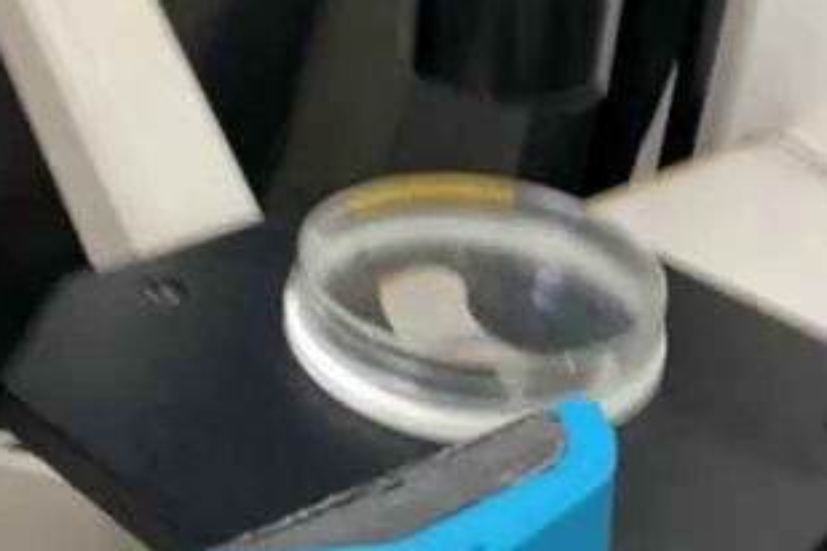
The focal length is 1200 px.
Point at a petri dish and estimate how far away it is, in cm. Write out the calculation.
Location: (480, 300)
Opposite edges: (282, 308), (665, 308)
Size in pixels = 665 − 282 = 383 px
True size ≈ 9.3 cm
Distance = focal length × true size ÷ size in pixels = 1200 × 9.3 ÷ 383 = 29.1 cm
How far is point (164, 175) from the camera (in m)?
0.342
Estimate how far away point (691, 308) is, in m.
0.351
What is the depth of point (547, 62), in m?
0.241
